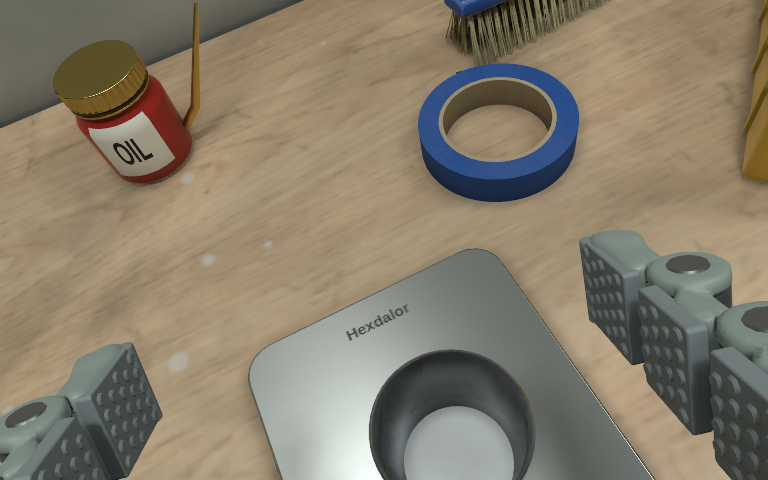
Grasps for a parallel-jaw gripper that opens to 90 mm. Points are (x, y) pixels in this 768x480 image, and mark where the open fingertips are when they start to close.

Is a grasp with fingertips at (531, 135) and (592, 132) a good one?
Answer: Yes

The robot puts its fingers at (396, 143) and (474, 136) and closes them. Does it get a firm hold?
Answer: Yes

